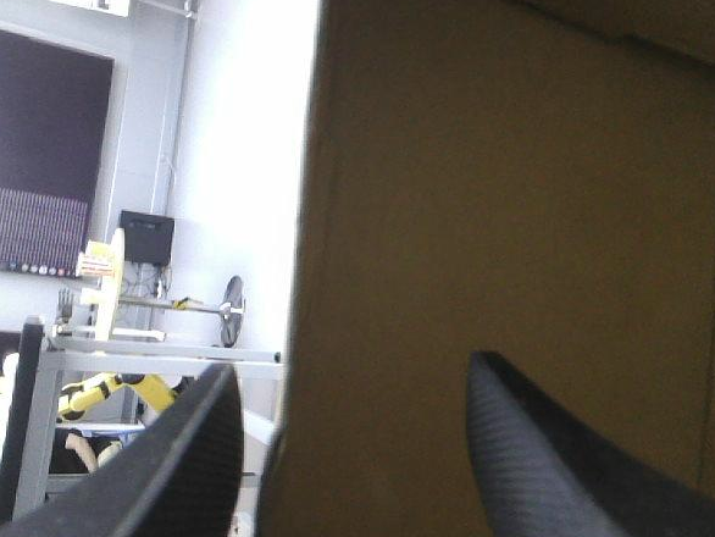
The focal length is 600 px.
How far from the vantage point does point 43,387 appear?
5.497 feet

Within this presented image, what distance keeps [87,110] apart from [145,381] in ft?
8.80

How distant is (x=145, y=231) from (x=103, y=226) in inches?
13.48

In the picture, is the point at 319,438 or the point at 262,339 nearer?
the point at 319,438

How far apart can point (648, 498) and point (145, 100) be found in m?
5.69

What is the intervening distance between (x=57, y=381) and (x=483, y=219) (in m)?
1.80

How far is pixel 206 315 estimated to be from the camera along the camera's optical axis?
4432 mm

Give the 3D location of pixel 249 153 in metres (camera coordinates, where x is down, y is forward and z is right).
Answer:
(-0.797, 4.116, -0.744)

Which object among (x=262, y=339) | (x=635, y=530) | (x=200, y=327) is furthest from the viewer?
(x=200, y=327)

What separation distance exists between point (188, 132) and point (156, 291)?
150.1cm

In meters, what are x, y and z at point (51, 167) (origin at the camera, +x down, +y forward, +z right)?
(-0.825, 4.890, -2.496)

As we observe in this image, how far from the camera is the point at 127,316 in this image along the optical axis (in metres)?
5.37

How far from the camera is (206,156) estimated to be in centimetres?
506.1

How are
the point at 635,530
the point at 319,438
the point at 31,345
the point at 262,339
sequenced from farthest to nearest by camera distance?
1. the point at 262,339
2. the point at 31,345
3. the point at 319,438
4. the point at 635,530

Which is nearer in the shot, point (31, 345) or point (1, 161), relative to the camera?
point (31, 345)

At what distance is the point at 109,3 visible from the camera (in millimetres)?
4850

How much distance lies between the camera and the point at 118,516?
0.228 feet

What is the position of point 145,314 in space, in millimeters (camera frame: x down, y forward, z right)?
(410, 5429, -1903)

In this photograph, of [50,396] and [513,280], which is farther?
[50,396]

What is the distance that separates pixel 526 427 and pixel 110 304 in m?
3.64

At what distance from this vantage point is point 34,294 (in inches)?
191.64

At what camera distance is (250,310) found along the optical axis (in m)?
3.69

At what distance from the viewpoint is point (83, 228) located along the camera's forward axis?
5.04 m
